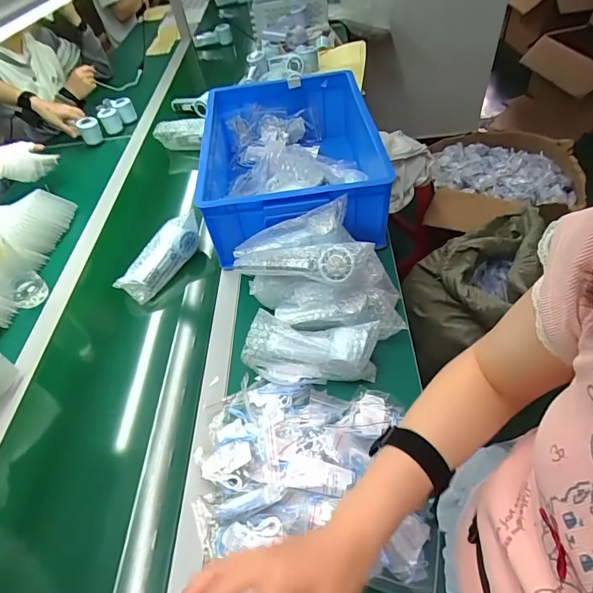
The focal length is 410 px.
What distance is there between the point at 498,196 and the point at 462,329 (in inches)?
24.31

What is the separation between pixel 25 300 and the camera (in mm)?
802

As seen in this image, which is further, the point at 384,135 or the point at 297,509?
the point at 384,135

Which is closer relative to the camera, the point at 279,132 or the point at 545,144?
the point at 279,132

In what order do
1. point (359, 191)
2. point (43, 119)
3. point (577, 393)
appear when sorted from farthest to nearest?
point (43, 119)
point (359, 191)
point (577, 393)

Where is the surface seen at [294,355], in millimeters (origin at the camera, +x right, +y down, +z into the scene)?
(-4, 88, 613)

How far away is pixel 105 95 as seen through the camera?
1.303 metres

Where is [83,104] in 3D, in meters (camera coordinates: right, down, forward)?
(-0.667, -0.604, 1.289)

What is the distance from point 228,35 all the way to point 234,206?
1.158 metres

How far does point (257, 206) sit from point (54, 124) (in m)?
0.857

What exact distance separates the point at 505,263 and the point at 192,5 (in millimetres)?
1609

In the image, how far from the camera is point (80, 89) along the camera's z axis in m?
1.261

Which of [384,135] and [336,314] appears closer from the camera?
[336,314]

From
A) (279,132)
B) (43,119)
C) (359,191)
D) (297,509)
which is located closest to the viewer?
(297,509)

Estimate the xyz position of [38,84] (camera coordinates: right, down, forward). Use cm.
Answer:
(-82.2, -67.5, 130.6)

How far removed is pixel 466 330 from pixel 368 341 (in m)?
0.518

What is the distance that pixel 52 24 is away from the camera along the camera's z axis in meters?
1.294

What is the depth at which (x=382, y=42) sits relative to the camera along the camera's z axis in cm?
136.6

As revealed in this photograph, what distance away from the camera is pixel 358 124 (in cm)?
90.9

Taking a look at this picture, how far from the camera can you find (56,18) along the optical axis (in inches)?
50.73

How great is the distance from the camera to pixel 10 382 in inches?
27.17

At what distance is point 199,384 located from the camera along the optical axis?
0.681m

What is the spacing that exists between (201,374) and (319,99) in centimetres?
71.0
